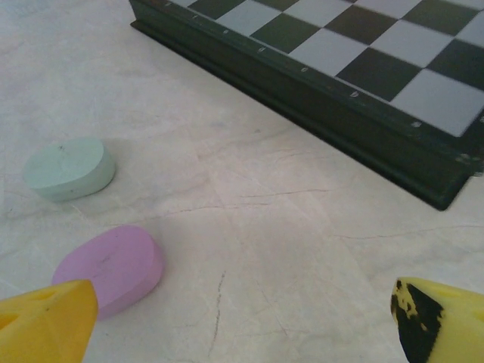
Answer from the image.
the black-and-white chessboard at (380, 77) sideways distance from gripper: 0.089 meters right
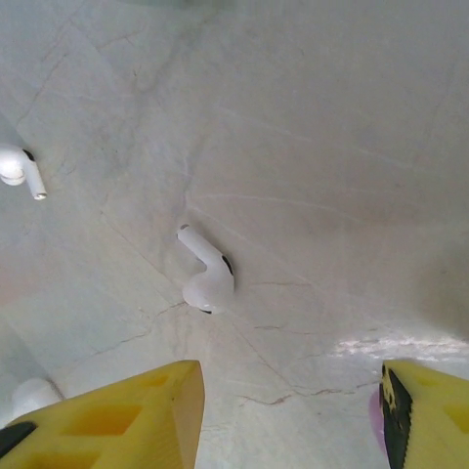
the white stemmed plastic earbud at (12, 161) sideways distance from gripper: 0.134 meters left
